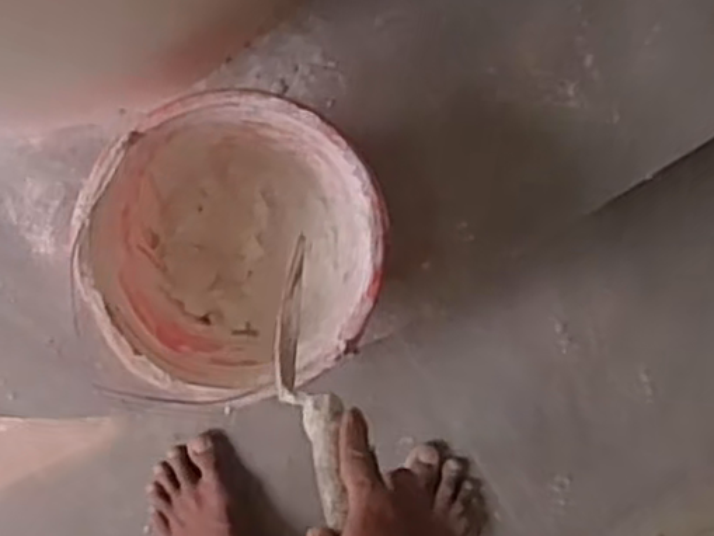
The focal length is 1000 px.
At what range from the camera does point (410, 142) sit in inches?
37.73

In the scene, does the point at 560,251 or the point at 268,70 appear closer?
the point at 268,70

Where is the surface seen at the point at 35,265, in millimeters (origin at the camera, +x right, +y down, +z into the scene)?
(-303, -2, 938)

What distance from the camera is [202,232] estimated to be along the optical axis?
36.53 inches

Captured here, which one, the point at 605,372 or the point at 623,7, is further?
the point at 605,372

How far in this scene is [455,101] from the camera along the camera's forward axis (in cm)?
95.2

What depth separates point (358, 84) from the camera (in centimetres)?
94.4

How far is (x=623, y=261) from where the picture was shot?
1.094 meters

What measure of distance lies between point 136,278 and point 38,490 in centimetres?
40.4

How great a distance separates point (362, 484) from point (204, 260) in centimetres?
43.1

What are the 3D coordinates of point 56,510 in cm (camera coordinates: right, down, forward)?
(-34.4, 27.7, 114.0)

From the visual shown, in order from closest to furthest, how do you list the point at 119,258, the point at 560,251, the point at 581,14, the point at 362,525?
the point at 362,525, the point at 119,258, the point at 581,14, the point at 560,251

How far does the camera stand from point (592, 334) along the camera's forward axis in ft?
3.693

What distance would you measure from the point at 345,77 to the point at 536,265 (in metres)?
0.315

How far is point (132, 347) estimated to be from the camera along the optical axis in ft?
2.617

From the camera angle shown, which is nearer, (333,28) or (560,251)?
(333,28)

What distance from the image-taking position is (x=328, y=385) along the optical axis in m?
1.113

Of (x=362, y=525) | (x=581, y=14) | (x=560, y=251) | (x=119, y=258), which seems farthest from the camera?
(x=560, y=251)

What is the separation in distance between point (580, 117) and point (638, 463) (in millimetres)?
463

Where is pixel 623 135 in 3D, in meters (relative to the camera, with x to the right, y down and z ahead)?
(0.248, -0.124, 0.936)

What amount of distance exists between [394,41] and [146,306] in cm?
33.8

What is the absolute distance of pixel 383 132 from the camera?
955mm

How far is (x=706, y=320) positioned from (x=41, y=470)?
2.529ft
